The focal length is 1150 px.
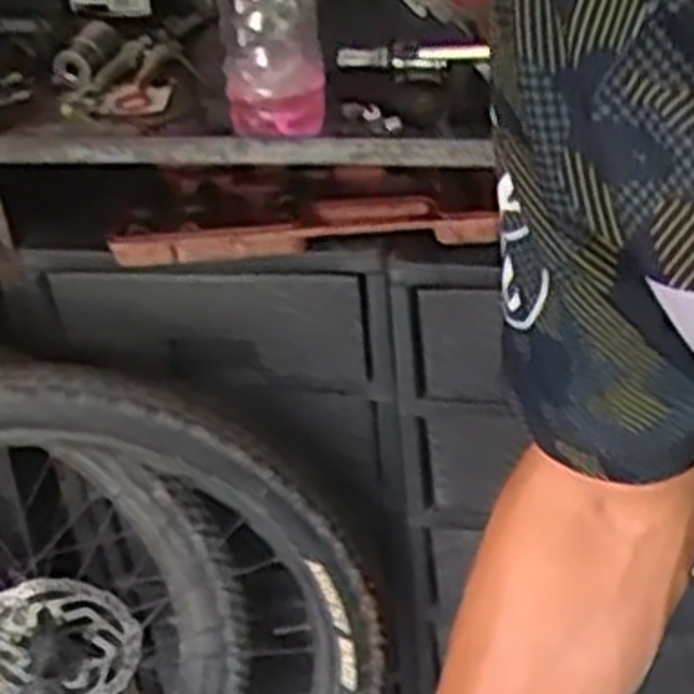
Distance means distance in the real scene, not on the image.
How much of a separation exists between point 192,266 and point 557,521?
65.4cm

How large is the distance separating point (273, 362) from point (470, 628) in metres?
0.657

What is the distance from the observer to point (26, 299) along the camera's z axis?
1149mm

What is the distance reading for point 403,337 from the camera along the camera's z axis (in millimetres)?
1073

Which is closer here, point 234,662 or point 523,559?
point 523,559

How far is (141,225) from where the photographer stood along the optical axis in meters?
1.061

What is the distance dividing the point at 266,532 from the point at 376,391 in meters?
0.183

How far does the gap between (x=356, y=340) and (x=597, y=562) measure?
0.645 meters

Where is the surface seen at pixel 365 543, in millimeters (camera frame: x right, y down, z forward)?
(20, 200, 1173)

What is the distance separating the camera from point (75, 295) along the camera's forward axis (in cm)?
114.7

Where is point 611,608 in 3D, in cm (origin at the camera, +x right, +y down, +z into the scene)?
(11.1, 10.9, 47.6)

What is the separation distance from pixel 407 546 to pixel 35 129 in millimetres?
556

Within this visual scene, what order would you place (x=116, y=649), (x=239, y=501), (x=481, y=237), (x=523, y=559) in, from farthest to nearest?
(x=116, y=649) → (x=239, y=501) → (x=481, y=237) → (x=523, y=559)

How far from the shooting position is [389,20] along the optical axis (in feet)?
4.146

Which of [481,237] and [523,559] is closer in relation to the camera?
[523,559]

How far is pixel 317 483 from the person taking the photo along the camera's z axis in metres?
1.120

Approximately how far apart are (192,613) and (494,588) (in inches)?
30.50

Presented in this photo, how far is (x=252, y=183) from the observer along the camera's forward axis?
3.658ft

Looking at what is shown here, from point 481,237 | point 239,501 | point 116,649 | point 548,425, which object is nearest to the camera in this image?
point 548,425

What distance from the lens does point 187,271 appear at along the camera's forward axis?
3.558 ft

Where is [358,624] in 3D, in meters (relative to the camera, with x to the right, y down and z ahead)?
(0.012, 0.284, 1.181)

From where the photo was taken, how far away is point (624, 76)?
26.4cm

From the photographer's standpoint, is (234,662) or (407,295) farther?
(234,662)
